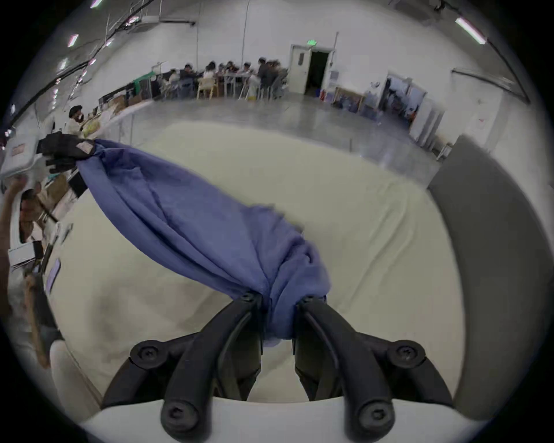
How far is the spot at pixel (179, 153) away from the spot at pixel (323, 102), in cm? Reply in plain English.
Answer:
Best guess: 605.3 centimeters.
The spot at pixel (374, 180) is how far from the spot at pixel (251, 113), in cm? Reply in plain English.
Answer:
Around 297.8 centimeters.
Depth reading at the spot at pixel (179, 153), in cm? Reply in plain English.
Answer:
69.3 centimeters, roughly.
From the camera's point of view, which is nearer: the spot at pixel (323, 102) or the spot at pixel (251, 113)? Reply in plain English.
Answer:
Going with the spot at pixel (251, 113).
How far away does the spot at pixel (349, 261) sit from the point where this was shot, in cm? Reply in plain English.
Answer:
Around 41.6 centimeters.
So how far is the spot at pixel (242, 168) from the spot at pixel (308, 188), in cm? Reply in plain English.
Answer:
Somewhere around 27.1 centimeters.
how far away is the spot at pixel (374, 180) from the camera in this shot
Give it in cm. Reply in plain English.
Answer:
The spot at pixel (374, 180) sits about 70.1 centimeters away.
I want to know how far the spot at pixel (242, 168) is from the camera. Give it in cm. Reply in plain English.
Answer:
63.1 centimeters, roughly.
